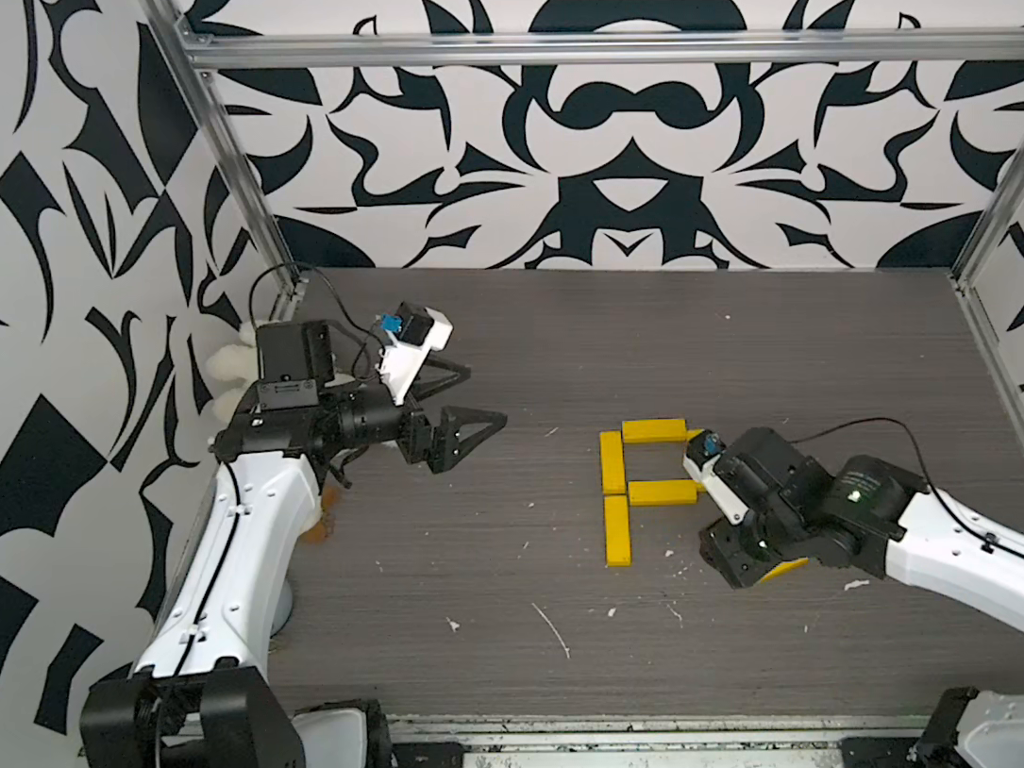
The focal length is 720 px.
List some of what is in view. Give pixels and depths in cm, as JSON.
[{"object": "aluminium horizontal frame bar", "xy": [346, 47], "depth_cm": 94.4}]
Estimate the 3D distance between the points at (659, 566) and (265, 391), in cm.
52.4
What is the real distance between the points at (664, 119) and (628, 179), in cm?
10.9
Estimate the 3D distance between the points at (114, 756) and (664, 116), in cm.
94.3
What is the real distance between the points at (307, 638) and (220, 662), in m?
0.489
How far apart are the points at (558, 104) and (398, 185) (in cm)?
29.1
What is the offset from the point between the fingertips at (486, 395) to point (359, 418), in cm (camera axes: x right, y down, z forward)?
-10.4, 1.5, -9.3
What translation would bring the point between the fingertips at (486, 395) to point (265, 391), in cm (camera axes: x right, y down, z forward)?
-17.1, -1.4, -13.9
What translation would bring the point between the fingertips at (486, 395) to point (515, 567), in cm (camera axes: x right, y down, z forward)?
1.4, 22.8, 14.7
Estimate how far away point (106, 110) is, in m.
0.828
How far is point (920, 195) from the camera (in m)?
1.152
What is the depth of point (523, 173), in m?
1.129
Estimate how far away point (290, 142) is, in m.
1.066
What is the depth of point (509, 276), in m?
1.244
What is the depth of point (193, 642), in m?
0.427
